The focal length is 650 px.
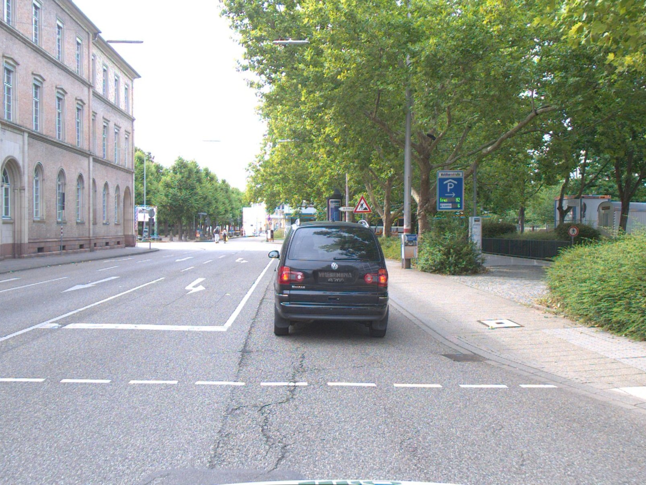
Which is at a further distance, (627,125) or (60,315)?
(627,125)

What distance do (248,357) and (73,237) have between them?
32719 millimetres

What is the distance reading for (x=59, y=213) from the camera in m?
36.8

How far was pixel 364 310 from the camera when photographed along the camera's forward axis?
356 inches

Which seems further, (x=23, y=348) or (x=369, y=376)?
(x=23, y=348)

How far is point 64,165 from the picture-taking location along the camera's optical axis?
36668 millimetres

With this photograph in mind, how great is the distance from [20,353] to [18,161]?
24.7 meters

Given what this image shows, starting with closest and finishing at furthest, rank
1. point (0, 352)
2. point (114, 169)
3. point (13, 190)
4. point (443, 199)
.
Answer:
1. point (0, 352)
2. point (443, 199)
3. point (13, 190)
4. point (114, 169)

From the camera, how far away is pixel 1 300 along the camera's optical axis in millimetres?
14116

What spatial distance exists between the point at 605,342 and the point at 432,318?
3567 millimetres

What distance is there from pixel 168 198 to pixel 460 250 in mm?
58027

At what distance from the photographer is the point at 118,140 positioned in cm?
4956

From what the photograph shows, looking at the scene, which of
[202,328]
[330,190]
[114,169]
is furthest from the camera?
[330,190]

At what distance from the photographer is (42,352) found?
28.0 feet

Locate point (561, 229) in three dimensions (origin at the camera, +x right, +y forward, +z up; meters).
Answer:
(11.13, 30.51, 0.59)

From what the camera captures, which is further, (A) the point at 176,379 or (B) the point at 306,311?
(B) the point at 306,311

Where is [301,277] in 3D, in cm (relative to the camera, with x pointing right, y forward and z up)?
(-29, 907, -47)

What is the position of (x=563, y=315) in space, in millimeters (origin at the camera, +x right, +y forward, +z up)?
(4397, 12011, -1281)

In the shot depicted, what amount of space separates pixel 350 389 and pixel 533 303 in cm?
827

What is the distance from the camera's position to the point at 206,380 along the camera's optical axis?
7.08 meters

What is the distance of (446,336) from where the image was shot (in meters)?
10.6

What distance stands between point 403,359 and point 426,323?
3.40 metres

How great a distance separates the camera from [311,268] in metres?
9.10
